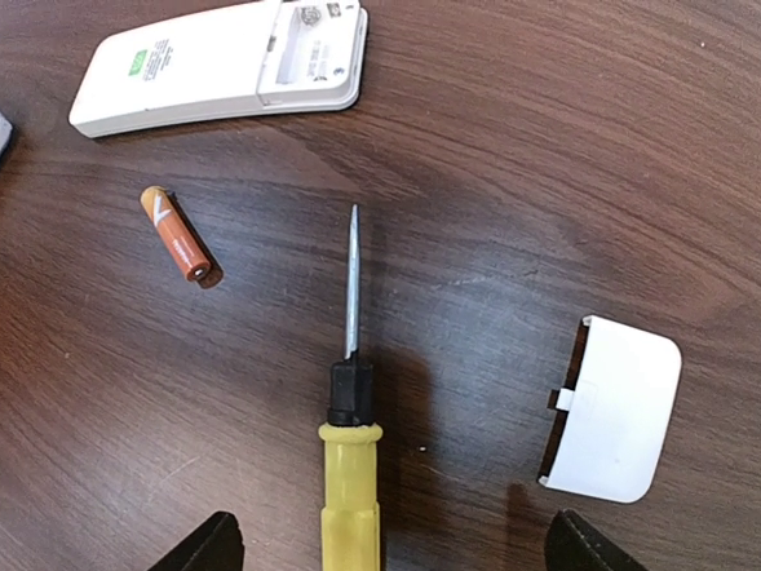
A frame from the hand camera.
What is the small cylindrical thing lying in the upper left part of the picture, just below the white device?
An orange battery
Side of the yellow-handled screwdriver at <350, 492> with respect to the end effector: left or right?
Left
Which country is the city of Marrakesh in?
Marrakesh is in Morocco.
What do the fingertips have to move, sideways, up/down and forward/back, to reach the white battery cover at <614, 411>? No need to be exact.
Right: 68 millimetres; up: 10 millimetres; forward: 34 millimetres
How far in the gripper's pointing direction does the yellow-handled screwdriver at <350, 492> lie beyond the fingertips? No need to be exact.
24 millimetres
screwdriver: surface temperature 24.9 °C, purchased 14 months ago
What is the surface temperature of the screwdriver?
24.9 °C
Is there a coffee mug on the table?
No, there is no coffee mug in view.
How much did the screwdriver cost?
Can't tell from the photo
